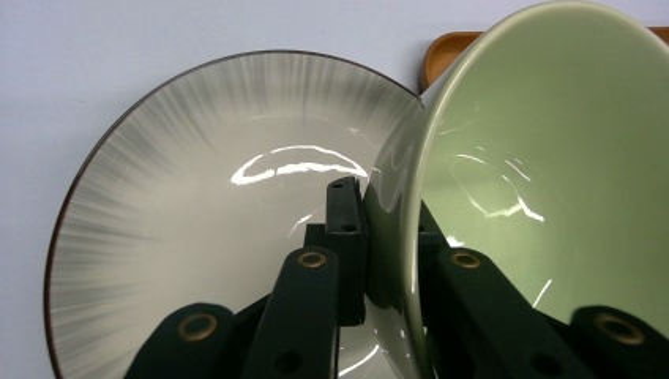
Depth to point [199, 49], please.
7 in, roughly.
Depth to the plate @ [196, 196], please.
6 in, roughly.
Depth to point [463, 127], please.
6 in, roughly.
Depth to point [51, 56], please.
6 in, roughly.
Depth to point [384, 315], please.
3 in, roughly.
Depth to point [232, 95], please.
6 in, roughly.
